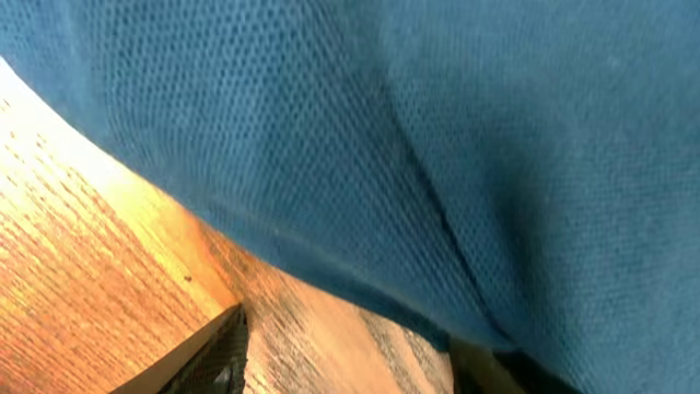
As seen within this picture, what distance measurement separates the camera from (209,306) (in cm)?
9.5

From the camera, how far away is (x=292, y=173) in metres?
0.07

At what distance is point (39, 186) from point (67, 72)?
0.03 metres

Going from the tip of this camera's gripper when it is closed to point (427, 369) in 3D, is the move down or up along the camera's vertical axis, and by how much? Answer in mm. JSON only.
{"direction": "down", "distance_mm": 18}

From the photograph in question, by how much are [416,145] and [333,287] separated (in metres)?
0.04

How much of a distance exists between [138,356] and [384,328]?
0.228ft

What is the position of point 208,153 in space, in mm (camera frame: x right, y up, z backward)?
(-28, 9, -69)

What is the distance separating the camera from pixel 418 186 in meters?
0.07

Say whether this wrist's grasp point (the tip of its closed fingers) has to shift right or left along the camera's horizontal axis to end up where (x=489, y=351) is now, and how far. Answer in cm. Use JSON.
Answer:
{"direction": "right", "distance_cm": 2.8}

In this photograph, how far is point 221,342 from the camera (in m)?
0.08

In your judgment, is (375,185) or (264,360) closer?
(375,185)

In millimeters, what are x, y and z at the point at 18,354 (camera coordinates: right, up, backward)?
(-91, -43, -96)

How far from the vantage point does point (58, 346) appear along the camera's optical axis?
9.6 centimetres

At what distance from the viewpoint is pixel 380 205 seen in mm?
73

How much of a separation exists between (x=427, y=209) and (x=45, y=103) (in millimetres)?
84

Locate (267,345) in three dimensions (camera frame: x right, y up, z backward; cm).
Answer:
(-2.4, -4.2, -10.0)

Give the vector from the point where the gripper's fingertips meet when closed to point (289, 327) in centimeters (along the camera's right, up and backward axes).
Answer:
(-1.6, -0.2, -0.3)

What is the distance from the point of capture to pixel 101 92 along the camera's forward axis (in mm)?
67

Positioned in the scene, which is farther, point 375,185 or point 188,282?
point 188,282

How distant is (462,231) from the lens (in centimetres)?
7.5

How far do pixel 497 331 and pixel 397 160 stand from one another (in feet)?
0.14

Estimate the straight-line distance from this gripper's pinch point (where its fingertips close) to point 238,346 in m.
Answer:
0.03

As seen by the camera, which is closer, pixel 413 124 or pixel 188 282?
pixel 413 124

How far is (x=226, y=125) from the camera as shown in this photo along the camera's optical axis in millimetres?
66

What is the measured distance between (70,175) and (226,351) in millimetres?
55
